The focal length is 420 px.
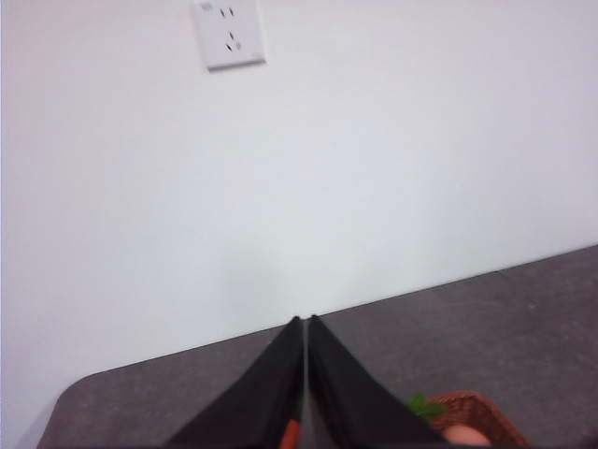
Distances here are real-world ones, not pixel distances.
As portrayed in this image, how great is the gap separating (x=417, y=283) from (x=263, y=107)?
1.534 ft

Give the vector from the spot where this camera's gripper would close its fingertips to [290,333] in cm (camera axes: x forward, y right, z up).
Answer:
(-1.5, -0.5, 0.2)

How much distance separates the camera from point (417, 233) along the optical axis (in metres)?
0.821

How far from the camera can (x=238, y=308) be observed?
786mm

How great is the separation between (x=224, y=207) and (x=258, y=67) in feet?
0.748

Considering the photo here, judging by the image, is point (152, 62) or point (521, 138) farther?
point (521, 138)

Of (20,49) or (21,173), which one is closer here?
(20,49)

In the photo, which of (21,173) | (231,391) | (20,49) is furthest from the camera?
(21,173)

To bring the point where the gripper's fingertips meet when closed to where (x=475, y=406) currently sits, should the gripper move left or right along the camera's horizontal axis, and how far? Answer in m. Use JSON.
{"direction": "right", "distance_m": 0.207}

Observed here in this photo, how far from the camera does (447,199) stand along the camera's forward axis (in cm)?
81.0

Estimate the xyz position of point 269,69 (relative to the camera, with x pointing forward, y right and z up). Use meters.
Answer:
(0.653, -0.056, 0.239)

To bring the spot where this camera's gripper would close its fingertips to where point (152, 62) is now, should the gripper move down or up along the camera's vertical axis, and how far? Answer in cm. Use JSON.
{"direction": "up", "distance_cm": 26.5}

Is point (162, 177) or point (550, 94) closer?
point (162, 177)

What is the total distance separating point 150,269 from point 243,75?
35.4cm

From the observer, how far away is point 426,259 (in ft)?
2.787

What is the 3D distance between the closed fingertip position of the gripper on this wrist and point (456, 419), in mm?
494

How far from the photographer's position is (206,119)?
65.7 centimetres

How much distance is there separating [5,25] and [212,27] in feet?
0.892

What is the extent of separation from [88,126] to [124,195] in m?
0.113

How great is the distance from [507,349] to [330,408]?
2.301 feet

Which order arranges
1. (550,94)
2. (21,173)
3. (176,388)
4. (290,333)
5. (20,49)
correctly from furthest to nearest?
(550,94), (176,388), (21,173), (20,49), (290,333)

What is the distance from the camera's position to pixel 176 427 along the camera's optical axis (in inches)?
24.86

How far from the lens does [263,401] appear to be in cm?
7.8

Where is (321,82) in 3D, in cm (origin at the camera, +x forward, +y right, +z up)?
(67.8, 2.5, 22.7)

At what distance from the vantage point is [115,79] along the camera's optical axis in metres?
0.613

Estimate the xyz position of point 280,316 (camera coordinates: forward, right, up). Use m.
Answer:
(0.816, -0.049, -0.176)

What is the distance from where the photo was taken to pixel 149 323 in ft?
2.473
